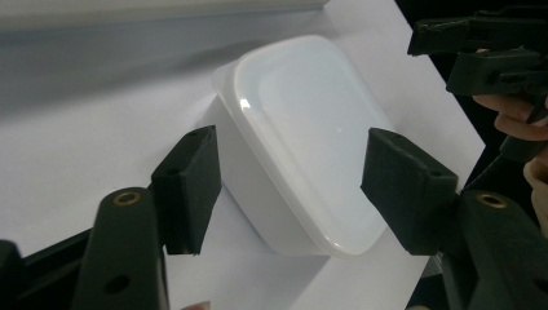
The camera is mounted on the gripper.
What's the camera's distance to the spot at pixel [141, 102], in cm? Around 17.3 centimeters.
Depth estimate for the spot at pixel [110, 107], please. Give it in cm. About 16.2 centimeters from the camera.
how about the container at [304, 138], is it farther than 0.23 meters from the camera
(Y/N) N
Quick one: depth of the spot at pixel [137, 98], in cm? Roughly 17.3 centimeters from the viewpoint.
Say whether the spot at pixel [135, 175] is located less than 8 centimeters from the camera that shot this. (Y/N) N
